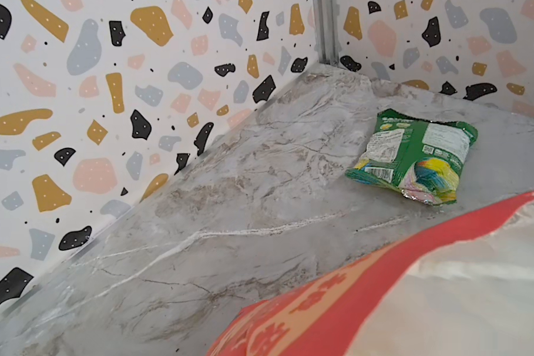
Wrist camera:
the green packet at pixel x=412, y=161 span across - 11.9 cm
